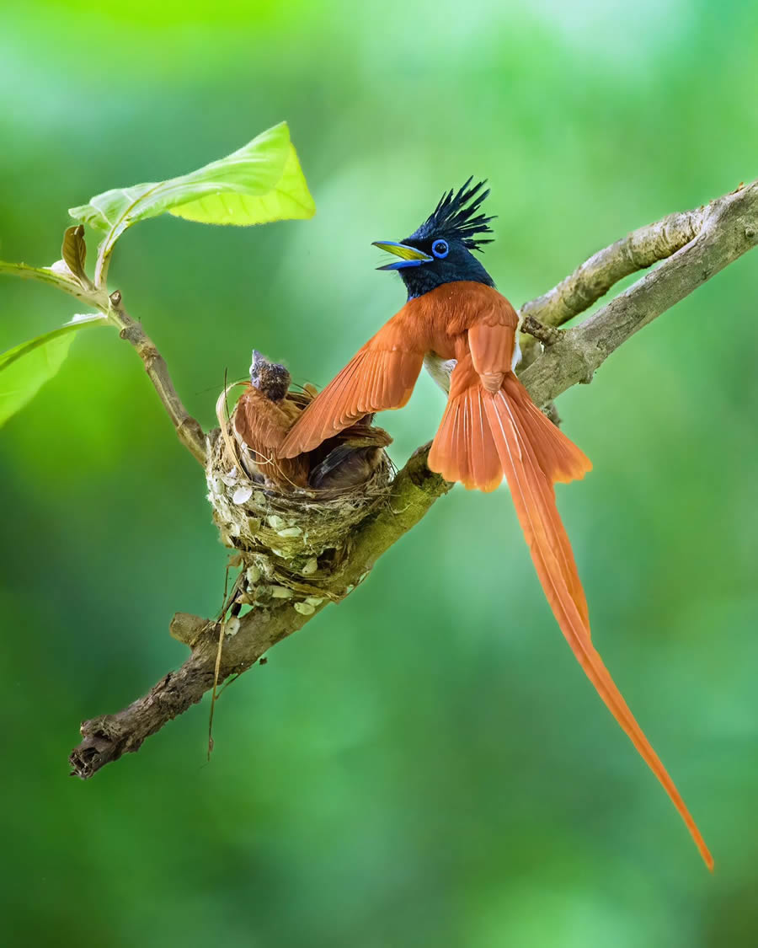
The distance from the camera to the adult paradise flycatcher is 53.1 cm.
Seen from the camera, the green leaf near (213, 190) lies at a depth of 52.5 cm.
In the comparison between point (2, 27) and the cup-shaped nest, the closer to the camera is the cup-shaped nest.
Between point (491, 607) and the bare twig near (159, 377), the one closer to the camera is the bare twig near (159, 377).
The distance from the camera to point (152, 537) is 82.8 cm.
Point (179, 695) has a depth from the camera of 61.9 cm.
From the bare twig near (159, 377) to the green leaf near (213, 190) it is 12.8 cm.
